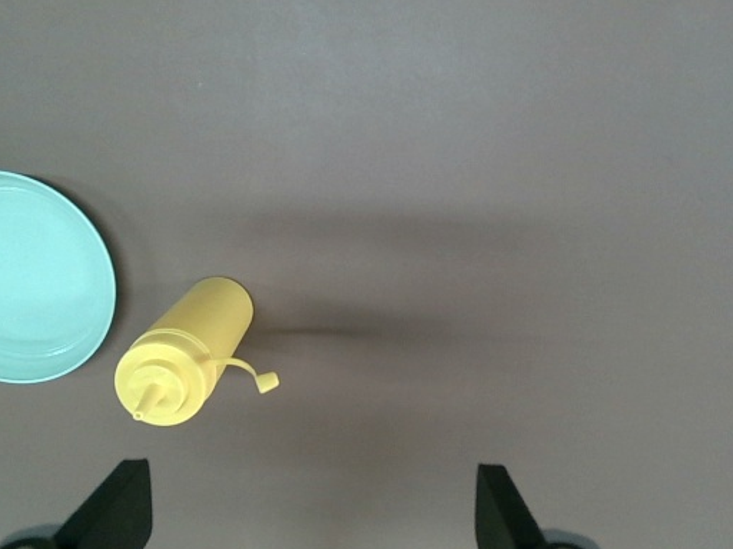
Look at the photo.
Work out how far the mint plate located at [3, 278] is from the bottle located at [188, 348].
Approx. 26.5 cm.
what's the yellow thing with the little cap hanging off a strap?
it's a squeeze bottle, like the kind used for condiments.
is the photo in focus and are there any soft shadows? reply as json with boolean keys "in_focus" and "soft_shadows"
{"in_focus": true, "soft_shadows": true}
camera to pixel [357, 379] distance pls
Approx. 54.4 cm.
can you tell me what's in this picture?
a yellow squeeze bottle and a partly visible light turquoise plate sit on a plain grey surface, with two dark gripper fingers at the bottom edge.
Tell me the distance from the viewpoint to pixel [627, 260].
Approx. 51.7 cm.
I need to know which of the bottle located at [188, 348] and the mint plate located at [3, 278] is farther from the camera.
The mint plate.
